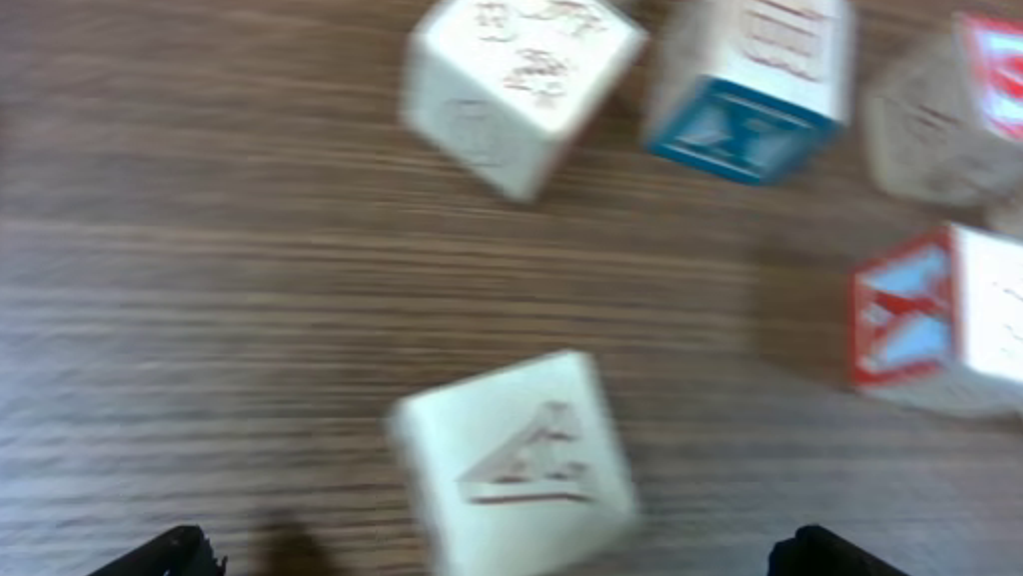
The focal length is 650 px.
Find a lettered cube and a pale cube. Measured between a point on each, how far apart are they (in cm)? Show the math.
Lettered cube: pixel (976, 341), depth ≈ 12.5 cm
Pale cube: pixel (980, 119), depth ≈ 14.0 cm
Difference across the image ≈ 5.0 cm
Depth difference = 14.0 - 12.5 = 1.5 cm
Distance = √(difference across the image² + depth difference²) = √(5.0² + 1.5²) = 5.2 cm
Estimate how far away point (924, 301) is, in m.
0.135
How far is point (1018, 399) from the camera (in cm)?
13.3
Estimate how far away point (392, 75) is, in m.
0.143
